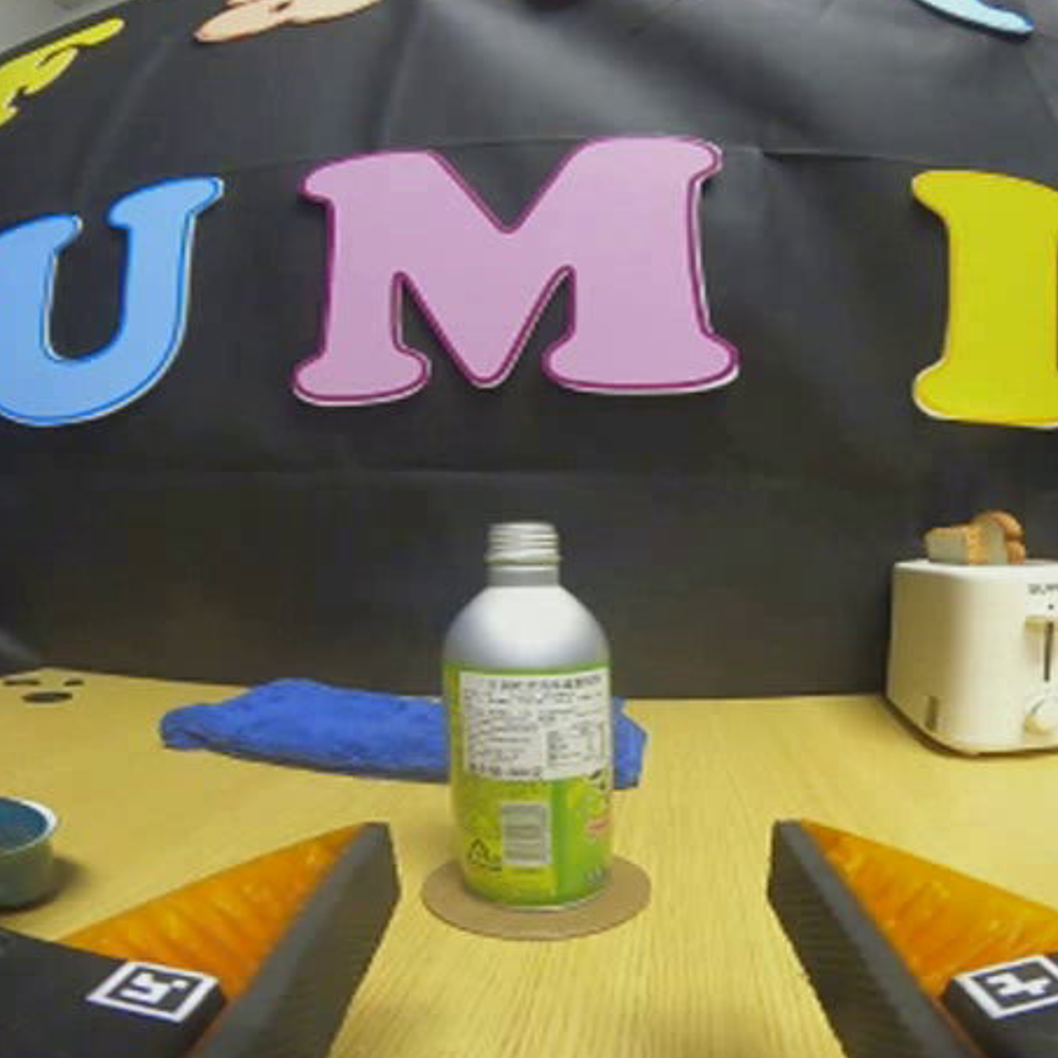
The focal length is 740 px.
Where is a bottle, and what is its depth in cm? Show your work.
Pixel: (531, 725)
Edge pixels: (447, 714), (613, 714)
Size in pixels = 613 - 447 = 166 px
Physical size ≈ 6.3 cm
Depth = focal length · physical size / size in pixels = 740 · 6.3 / 166 = 28.1 cm
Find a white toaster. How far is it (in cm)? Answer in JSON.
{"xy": [998, 624], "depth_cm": 43.8}
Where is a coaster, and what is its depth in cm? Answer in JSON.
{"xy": [498, 923], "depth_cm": 27.9}
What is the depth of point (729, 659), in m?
0.657
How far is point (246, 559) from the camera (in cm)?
64.7
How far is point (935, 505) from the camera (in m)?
0.605
